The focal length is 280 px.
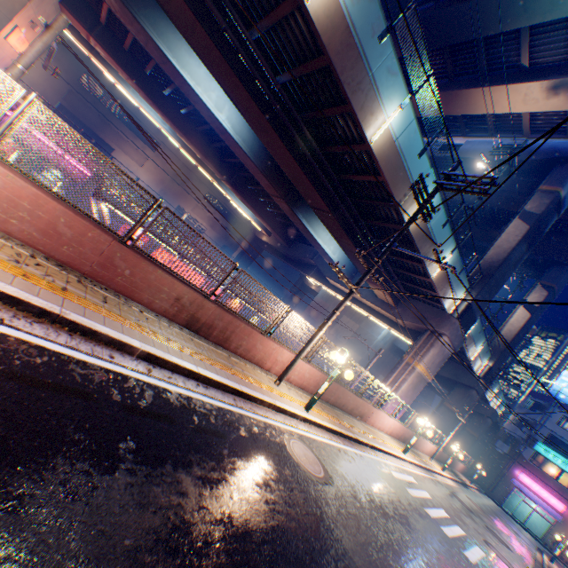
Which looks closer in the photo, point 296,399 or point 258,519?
point 258,519

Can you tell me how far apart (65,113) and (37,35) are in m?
22.4

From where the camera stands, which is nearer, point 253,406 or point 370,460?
point 253,406

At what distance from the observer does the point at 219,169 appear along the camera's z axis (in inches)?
1105

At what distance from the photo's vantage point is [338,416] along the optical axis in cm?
1222

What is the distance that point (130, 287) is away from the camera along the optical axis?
6.57 metres

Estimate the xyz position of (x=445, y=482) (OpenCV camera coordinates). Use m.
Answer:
(11.29, 13.90, 19.91)

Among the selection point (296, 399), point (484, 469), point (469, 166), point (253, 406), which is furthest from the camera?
point (484, 469)

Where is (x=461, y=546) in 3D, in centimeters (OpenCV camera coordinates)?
(610, 900, 974)

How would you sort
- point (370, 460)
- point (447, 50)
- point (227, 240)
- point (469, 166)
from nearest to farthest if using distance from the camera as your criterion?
point (370, 460)
point (447, 50)
point (469, 166)
point (227, 240)

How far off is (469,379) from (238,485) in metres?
33.0

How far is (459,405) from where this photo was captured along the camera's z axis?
29.4m

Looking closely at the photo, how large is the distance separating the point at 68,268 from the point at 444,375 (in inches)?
1380

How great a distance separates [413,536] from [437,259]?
24.5 feet

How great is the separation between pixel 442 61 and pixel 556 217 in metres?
15.3

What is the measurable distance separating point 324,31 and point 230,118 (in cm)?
906

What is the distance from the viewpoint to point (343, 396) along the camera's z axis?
43.8 ft

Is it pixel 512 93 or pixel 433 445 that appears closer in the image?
pixel 512 93

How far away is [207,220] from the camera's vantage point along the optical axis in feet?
168

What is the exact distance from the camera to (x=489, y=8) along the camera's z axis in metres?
16.6

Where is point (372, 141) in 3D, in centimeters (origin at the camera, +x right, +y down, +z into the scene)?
(349, -563, 1123)

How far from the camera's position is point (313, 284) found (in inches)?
1960

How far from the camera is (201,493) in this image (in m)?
3.61
